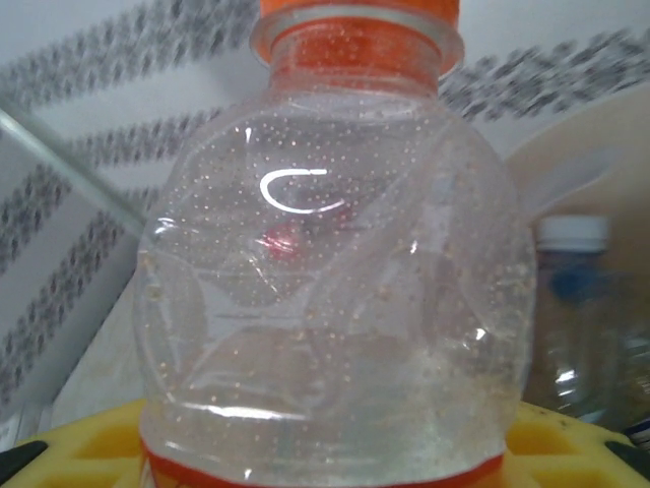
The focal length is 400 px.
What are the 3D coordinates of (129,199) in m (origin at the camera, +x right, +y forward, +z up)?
(-0.404, 0.820, 0.100)

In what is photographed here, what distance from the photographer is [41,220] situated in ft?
2.331

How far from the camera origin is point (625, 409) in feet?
0.714

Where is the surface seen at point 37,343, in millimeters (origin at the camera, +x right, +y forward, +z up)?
(-519, 712, -171)

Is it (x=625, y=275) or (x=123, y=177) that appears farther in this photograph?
(x=123, y=177)

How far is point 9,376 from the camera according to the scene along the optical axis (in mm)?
677

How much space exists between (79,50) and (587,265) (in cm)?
59.4

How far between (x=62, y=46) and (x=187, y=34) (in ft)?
0.664

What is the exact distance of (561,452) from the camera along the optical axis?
0.209 feet

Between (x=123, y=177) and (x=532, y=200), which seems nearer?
(x=532, y=200)

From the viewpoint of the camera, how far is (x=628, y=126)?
0.196 metres

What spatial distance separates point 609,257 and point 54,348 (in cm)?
85.9

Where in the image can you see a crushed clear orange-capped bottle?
(325, 264)

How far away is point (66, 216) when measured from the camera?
747 millimetres

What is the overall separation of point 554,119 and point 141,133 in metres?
0.553

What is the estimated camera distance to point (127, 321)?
2.376 feet

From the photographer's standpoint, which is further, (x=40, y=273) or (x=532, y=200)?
(x=40, y=273)

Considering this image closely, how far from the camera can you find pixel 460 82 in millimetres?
373
